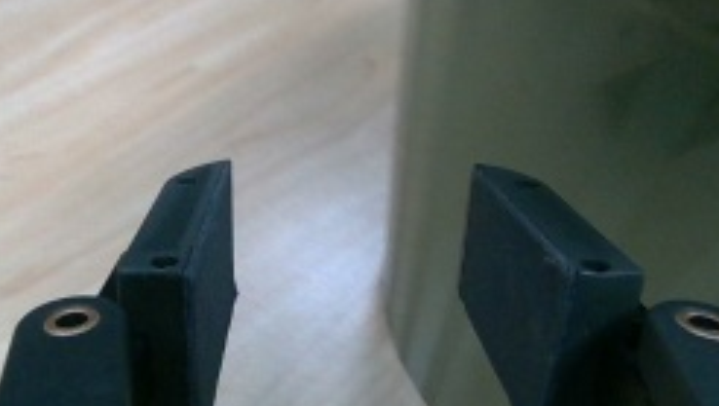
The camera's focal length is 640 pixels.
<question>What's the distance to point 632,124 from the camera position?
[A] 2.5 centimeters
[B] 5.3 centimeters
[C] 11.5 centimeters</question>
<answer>C</answer>
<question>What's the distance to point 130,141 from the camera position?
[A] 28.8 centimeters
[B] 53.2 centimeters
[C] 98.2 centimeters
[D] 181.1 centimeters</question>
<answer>A</answer>
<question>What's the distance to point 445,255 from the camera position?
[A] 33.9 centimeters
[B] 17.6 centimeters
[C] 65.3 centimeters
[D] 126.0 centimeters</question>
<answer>B</answer>
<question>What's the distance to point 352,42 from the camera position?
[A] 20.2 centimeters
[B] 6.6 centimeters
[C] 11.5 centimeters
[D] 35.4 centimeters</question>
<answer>D</answer>
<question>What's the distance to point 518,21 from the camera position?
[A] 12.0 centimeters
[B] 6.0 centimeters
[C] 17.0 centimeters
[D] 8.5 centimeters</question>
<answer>A</answer>
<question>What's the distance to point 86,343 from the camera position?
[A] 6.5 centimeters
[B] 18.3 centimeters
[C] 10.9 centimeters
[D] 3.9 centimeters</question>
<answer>A</answer>
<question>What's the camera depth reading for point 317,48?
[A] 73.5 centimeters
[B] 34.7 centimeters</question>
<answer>B</answer>
